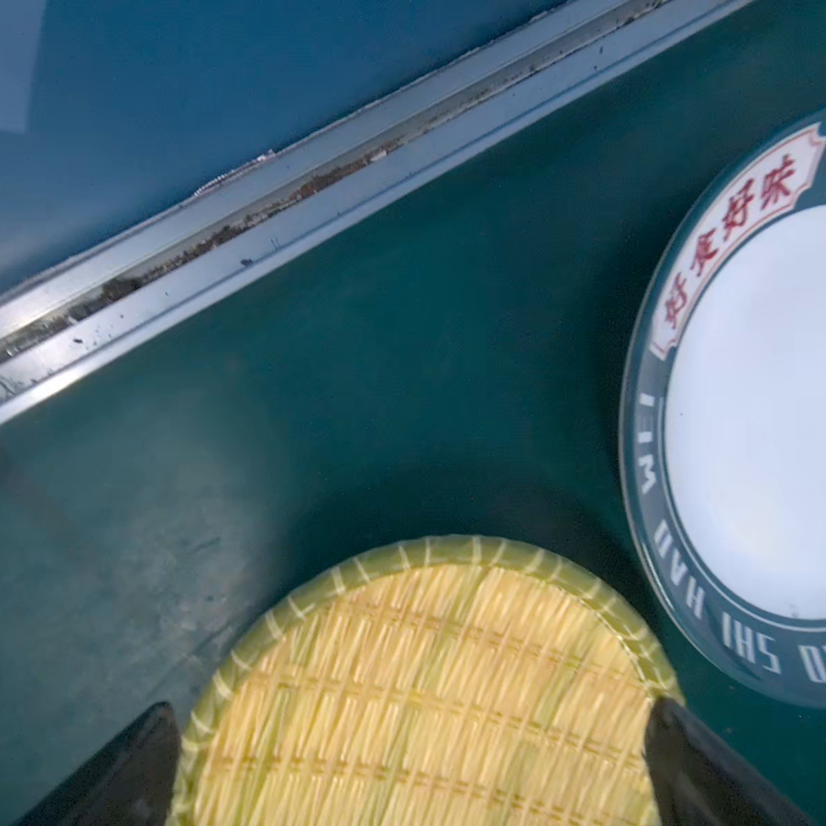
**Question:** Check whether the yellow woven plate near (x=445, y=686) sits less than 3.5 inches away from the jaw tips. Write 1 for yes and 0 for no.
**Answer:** 1

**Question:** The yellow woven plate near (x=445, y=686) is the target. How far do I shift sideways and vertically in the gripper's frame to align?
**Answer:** 0.5 inches right / 1.9 inches down

